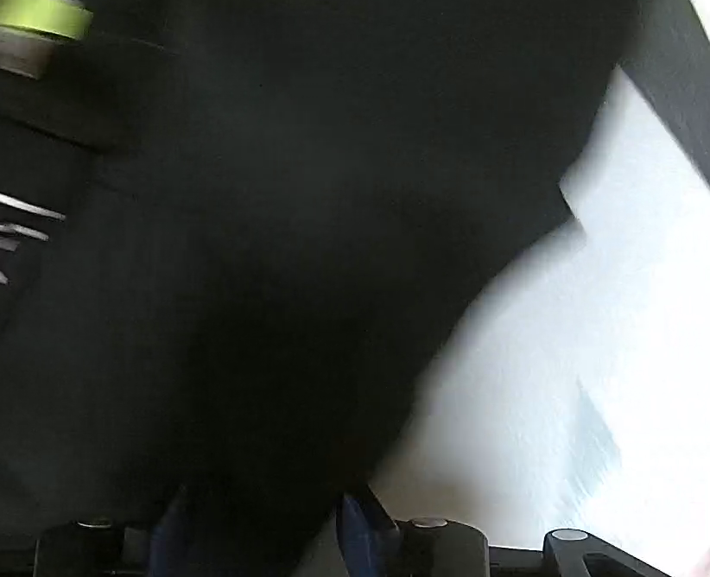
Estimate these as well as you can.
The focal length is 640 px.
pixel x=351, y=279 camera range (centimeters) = 17.7
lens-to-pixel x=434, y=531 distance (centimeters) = 9.6
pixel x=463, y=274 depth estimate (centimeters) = 18.1
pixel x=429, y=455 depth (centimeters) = 18.7
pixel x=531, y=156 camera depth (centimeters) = 19.6
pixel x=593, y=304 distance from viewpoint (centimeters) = 19.2
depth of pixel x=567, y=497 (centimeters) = 17.5
